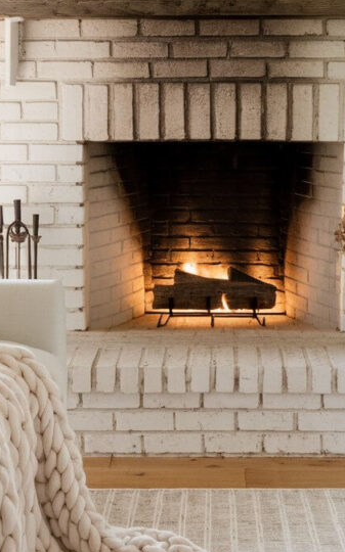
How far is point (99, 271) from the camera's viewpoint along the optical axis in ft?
13.4

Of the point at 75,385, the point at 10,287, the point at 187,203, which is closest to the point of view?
the point at 10,287

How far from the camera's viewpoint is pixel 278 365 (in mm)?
3583

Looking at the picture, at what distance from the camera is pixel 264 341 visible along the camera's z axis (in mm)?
3865

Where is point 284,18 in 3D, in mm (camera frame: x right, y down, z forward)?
(398, -918, 3769)

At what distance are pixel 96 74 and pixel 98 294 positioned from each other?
839 millimetres

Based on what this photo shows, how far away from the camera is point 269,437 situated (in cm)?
361

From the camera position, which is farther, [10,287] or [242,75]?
[242,75]

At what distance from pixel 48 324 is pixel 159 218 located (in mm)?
1502

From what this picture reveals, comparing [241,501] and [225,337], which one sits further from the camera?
[225,337]

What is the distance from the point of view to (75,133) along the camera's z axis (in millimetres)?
3849

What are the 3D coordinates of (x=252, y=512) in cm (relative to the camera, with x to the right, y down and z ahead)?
(23, 67, 310)

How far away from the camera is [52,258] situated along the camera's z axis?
391 cm

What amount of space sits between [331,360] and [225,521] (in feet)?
2.64

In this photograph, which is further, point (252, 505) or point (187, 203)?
point (187, 203)

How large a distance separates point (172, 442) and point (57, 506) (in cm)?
109

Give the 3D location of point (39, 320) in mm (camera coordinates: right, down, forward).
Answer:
(-366, 122, 2953)

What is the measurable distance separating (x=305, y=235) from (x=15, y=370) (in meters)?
1.90

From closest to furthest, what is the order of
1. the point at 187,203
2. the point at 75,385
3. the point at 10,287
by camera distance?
the point at 10,287
the point at 75,385
the point at 187,203

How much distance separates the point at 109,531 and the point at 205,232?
192 cm

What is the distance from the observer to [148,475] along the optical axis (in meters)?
3.42

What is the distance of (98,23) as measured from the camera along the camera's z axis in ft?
12.5

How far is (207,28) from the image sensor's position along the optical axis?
3790mm
